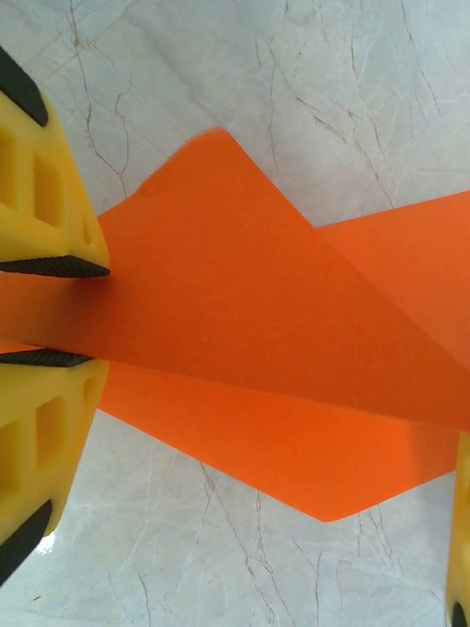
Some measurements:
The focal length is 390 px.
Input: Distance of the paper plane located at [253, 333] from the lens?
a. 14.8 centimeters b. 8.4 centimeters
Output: b
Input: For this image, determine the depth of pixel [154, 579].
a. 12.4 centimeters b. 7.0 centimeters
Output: a
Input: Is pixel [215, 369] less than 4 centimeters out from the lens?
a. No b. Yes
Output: a
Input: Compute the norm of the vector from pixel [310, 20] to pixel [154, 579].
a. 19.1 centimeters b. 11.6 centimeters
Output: a
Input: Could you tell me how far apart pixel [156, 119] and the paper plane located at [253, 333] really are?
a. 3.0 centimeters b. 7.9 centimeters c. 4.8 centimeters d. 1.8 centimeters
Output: b
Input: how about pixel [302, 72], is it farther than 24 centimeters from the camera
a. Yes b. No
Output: b
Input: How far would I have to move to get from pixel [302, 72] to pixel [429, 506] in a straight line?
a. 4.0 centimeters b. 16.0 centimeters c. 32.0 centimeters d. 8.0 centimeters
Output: b
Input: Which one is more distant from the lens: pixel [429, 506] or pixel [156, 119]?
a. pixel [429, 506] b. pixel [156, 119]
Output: a
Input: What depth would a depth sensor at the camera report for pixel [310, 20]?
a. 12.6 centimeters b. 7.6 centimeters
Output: a
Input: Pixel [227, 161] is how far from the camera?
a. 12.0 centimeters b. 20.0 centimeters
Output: a
